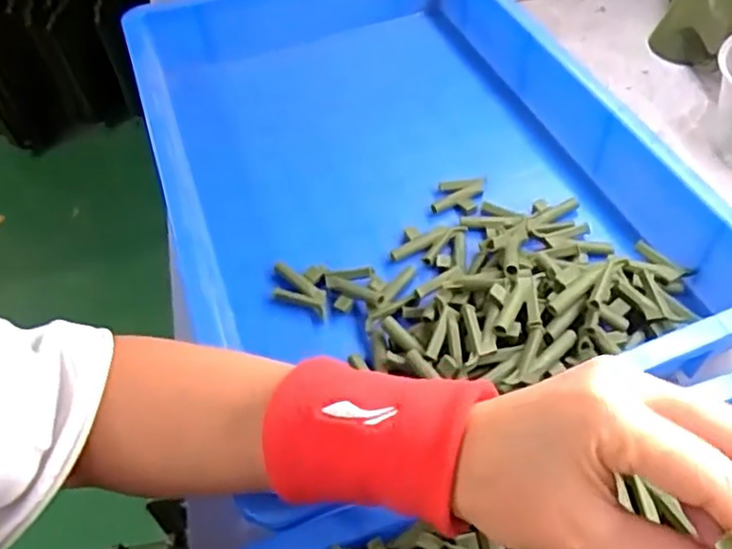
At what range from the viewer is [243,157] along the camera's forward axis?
26.90 inches

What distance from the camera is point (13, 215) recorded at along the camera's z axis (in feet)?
6.377

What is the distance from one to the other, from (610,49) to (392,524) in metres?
0.591

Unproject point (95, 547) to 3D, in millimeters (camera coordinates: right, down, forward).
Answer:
(-320, 324, 840)

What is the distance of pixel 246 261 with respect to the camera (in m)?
0.603

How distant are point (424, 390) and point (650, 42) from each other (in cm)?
58.8

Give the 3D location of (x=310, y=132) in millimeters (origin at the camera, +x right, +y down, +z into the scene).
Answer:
(-55, -145, 671)

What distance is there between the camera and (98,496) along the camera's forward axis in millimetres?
860

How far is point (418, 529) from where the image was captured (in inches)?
13.36

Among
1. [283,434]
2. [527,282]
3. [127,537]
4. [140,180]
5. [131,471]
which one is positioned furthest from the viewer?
[140,180]

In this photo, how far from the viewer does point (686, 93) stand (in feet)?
2.158

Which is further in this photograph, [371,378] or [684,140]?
[684,140]

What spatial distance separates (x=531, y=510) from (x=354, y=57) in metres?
0.596

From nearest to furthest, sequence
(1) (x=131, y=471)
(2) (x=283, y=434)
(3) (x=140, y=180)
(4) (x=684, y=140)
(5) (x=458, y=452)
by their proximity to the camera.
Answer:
(5) (x=458, y=452) < (2) (x=283, y=434) < (1) (x=131, y=471) < (4) (x=684, y=140) < (3) (x=140, y=180)

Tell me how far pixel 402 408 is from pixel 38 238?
1.939 meters

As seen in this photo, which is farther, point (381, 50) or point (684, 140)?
point (381, 50)

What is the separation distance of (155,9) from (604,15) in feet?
1.663

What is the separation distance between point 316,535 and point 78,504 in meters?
0.621

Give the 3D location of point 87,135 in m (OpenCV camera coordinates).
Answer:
(-0.799, -0.407, 1.965)

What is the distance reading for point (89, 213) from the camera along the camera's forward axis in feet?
6.364

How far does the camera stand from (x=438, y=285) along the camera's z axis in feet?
1.622

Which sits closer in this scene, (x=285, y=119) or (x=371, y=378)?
(x=371, y=378)

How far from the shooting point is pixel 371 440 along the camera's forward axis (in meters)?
0.279
